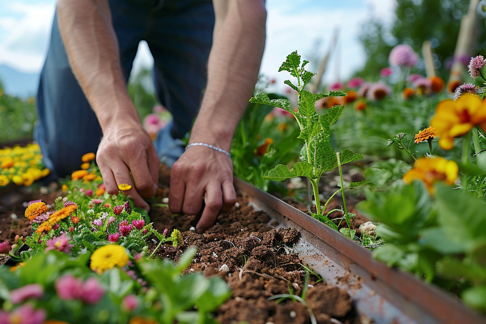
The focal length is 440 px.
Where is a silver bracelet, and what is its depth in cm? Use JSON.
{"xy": [209, 147], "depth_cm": 71.6}
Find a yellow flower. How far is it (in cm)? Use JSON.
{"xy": [432, 172], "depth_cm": 40.3}
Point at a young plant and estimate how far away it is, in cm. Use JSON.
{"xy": [308, 129], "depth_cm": 61.5}
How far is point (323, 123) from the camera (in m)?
0.599
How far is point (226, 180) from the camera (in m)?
0.688
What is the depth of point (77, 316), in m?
0.368
